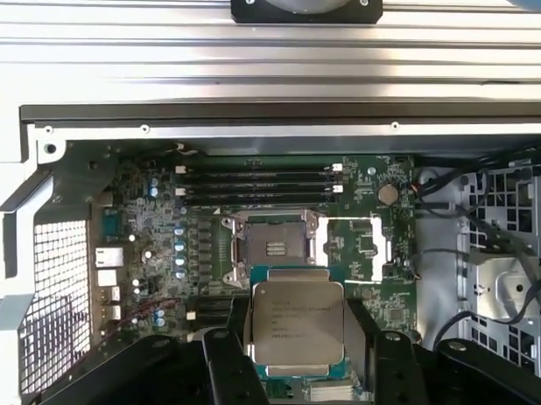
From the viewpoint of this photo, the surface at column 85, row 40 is 35.2 centimetres away.
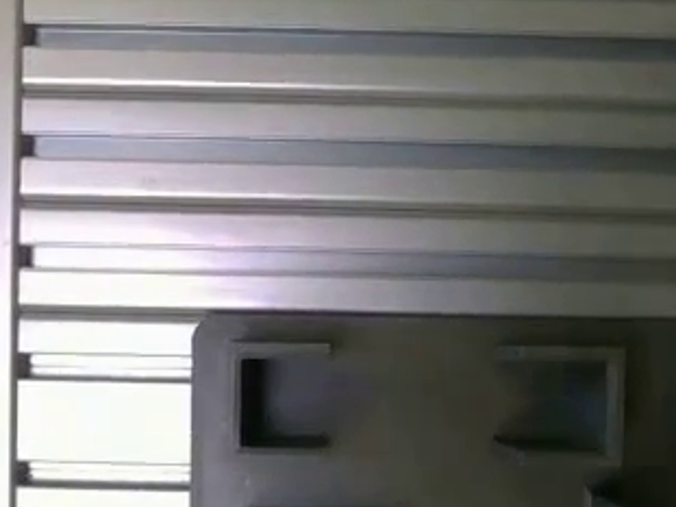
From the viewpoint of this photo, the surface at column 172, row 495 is 30.4 centimetres away.
